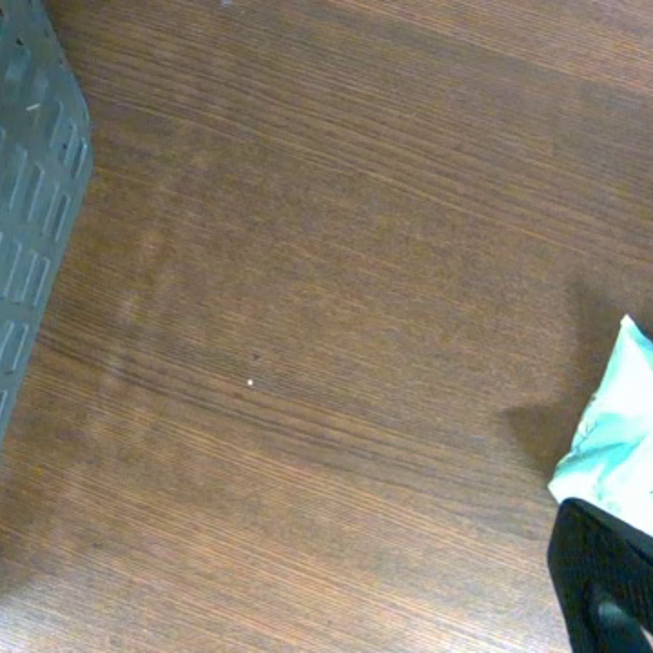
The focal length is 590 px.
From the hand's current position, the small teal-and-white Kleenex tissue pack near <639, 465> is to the right.
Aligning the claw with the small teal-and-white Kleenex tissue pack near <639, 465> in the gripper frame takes 19.4 centimeters right and 12.5 centimeters down.
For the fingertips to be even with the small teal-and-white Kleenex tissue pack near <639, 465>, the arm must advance 17.1 centimeters.
